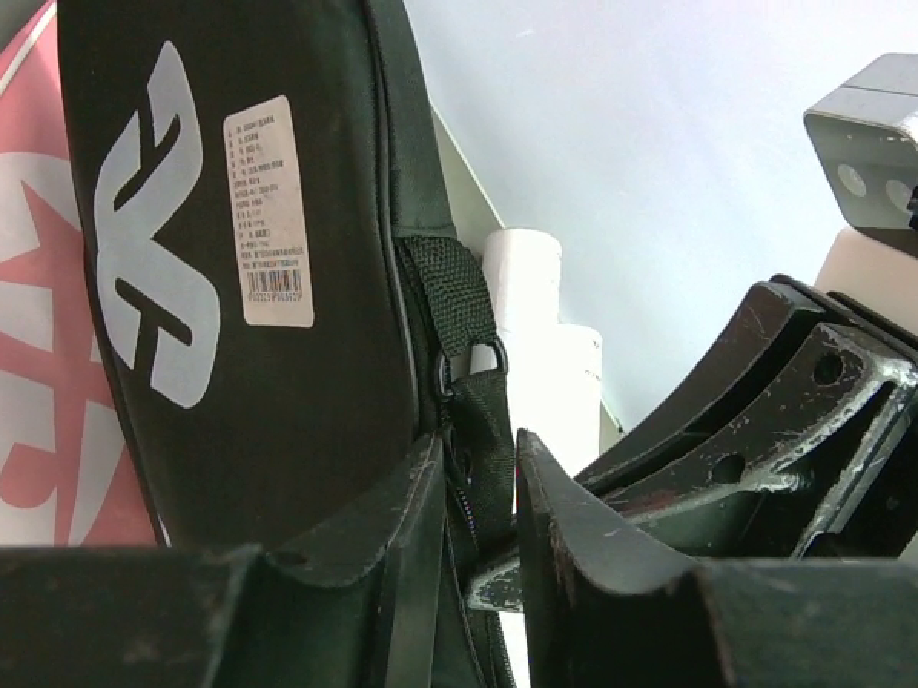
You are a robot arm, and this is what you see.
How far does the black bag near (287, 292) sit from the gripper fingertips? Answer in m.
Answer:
0.072
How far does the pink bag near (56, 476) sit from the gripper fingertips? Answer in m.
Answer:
0.214
